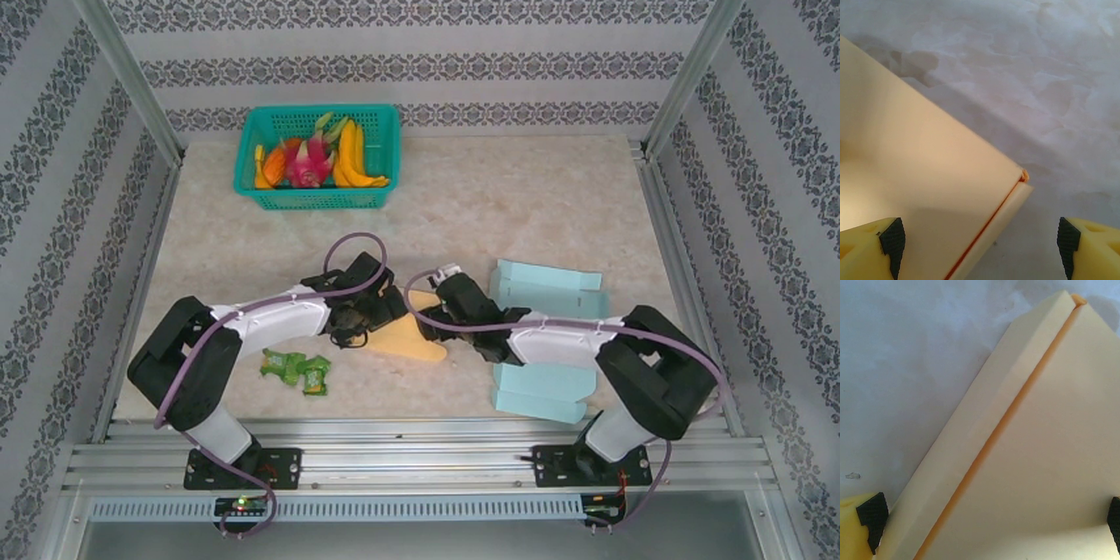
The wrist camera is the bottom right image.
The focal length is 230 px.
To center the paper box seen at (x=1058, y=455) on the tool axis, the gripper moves 2.0 centimetres to the right and 2.9 centimetres up.
